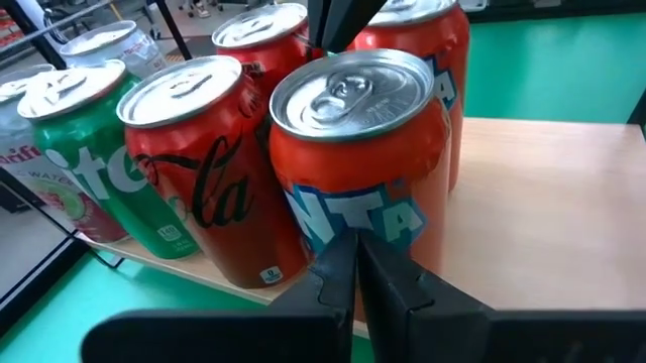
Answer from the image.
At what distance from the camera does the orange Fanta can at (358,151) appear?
9.2 cm.

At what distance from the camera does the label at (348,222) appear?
10.5 cm.

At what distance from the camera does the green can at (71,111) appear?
15.2 cm.

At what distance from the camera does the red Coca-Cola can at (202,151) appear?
12.6 cm.

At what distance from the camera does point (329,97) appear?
10.5 cm.

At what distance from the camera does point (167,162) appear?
12.7 cm.

